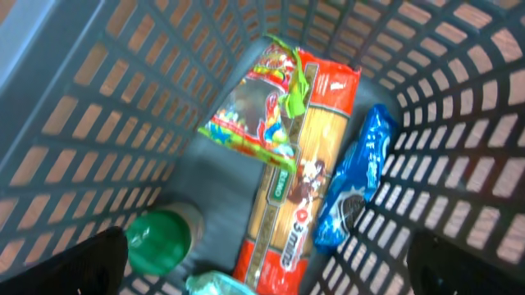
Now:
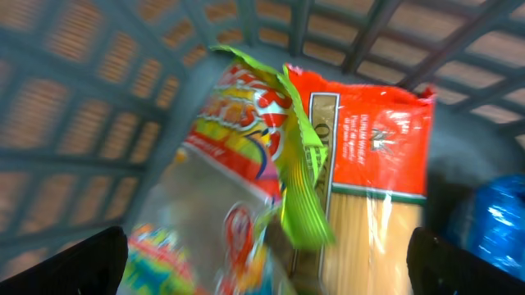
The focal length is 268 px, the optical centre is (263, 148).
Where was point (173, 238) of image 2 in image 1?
[236, 116]
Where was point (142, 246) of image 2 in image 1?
[219, 119]
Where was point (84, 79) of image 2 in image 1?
[222, 40]
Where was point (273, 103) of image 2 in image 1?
[289, 61]
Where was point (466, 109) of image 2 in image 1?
[376, 81]
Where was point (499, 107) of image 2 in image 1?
[386, 80]
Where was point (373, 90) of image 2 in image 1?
[334, 64]
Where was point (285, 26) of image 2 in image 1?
[299, 30]
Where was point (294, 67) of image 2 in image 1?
[300, 49]
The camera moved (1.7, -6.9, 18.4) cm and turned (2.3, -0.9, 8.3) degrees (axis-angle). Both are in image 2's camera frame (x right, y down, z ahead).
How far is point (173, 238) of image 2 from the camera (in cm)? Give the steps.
Match in image 1: (236, 116)
Lens distortion: small
Corrected for the turn = (236, 116) rotated by (-2.3, 0.9, -8.3) degrees = (237, 131)
Disparity in y = 131 - 238 = -107 px
Pixels from centre = 131 - 148 = -17 px
Depth = (focal length · move down - pixels from centre · move ahead) / disparity = (268 · (-6.9) - (-17) · 18.4) / (-107) = (-1849.2 - (-312.8)) / (-107) = -1536.4 / (-107) = 14.4 cm
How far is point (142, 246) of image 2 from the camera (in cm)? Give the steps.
Match in image 1: (219, 119)
Lens distortion: small
Corrected for the turn = (219, 119) rotated by (-2.3, 0.9, -8.3) degrees = (221, 136)
Disparity in y = 136 - 246 = -110 px
Pixels from centre = 136 - 148 = -12 px
Depth = (focal length · move down - pixels from centre · move ahead) / disparity = (268 · (-6.9) - (-12) · 18.4) / (-110) = (-1849.2 - (-220.8)) / (-110) = -1628.4 / (-110) = 14.8 cm
